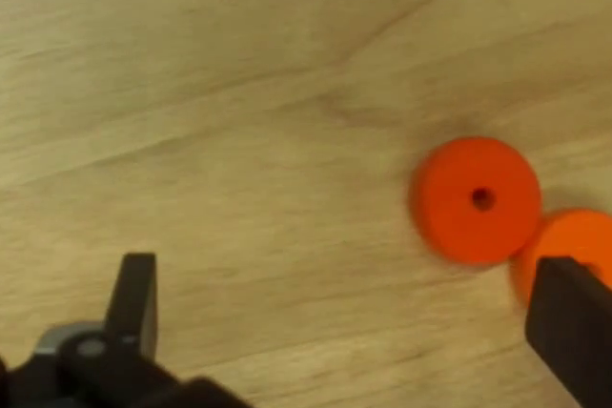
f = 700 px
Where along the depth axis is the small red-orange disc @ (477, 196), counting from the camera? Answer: Approx. 21 centimetres
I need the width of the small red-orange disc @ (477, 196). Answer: Approx. 4 centimetres
